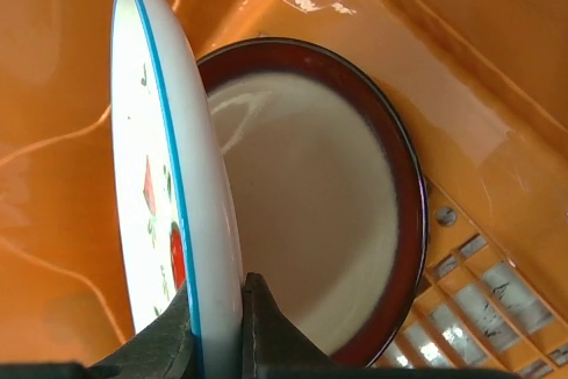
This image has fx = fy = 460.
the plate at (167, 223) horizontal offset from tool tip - 3cm to the left
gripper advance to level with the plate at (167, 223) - 6cm
